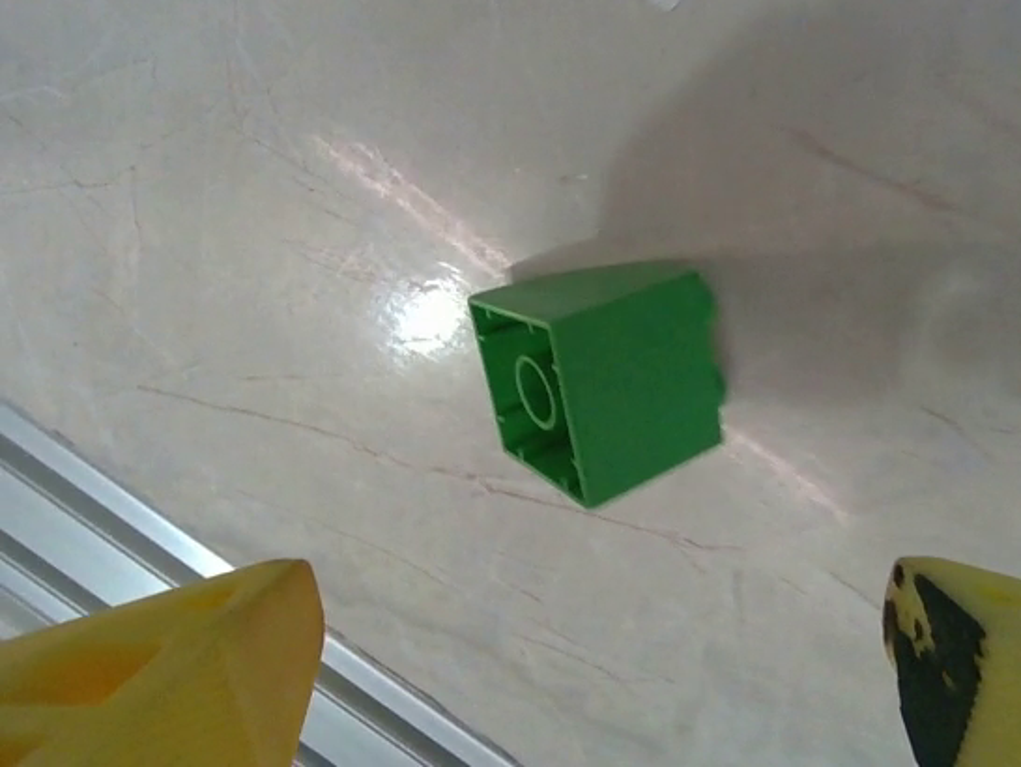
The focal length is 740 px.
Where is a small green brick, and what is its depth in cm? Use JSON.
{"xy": [604, 382], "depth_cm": 11.4}
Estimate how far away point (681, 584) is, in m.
0.152
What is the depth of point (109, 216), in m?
0.155
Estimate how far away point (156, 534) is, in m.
0.182
